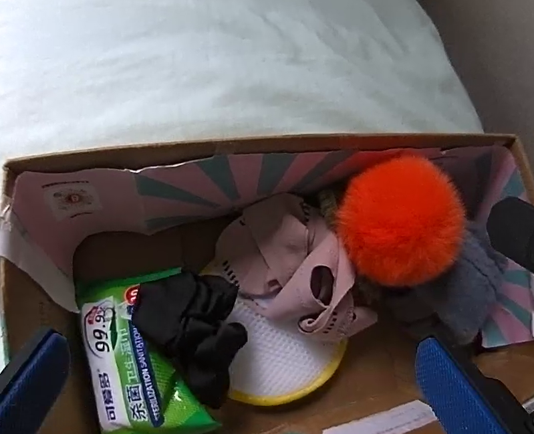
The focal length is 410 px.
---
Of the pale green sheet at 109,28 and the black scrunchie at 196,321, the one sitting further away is the pale green sheet.
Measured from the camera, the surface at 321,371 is 24.5 centimeters away.
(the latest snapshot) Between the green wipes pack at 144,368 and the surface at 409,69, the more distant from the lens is the surface at 409,69.
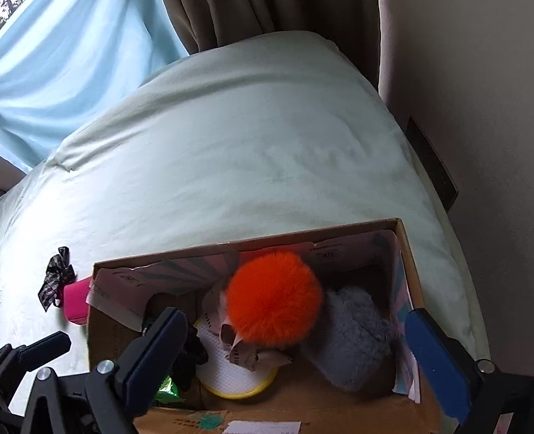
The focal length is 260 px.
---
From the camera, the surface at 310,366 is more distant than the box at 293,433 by 7.3 centimeters.
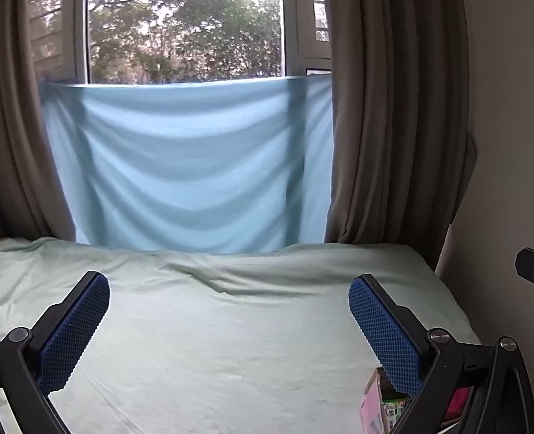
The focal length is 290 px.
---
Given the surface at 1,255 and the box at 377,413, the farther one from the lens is the surface at 1,255.
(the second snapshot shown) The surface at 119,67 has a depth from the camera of 71.6 centimeters.
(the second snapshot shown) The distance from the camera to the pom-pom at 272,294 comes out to 17.7 centimeters.
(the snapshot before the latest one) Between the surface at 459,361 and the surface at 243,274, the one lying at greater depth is the surface at 243,274.
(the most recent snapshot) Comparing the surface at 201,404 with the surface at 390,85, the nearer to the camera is the surface at 201,404.
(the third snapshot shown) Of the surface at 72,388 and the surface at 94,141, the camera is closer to the surface at 72,388.
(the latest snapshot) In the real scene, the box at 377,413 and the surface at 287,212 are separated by 88.6 centimeters, point to point.
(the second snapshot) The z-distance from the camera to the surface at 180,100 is 49.5 centimeters.
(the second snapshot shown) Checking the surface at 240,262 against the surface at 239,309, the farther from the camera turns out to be the surface at 240,262.
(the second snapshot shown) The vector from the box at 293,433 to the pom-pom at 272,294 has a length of 11.7 centimeters.
